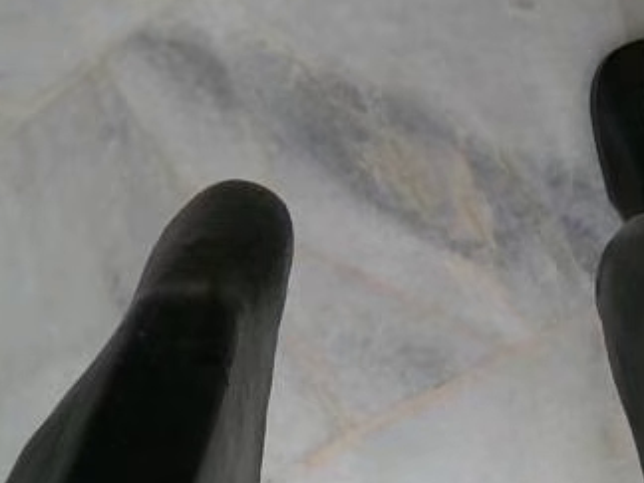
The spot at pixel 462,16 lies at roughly 21.0 in from the camera.
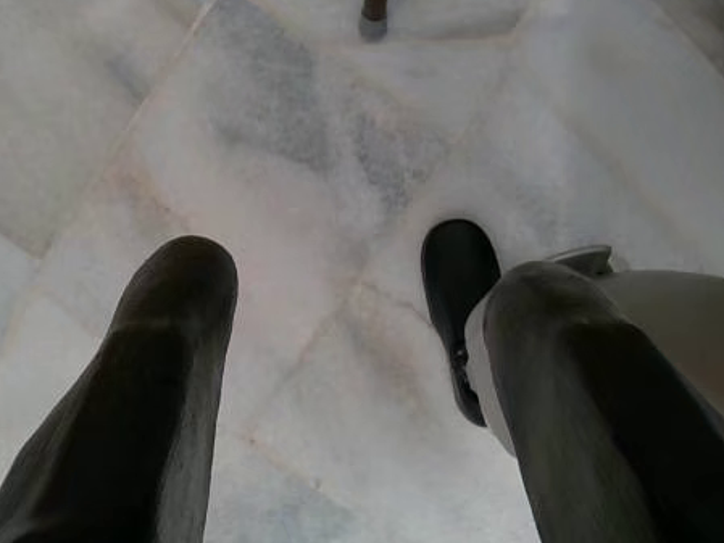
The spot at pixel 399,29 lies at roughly 24.2 in from the camera.
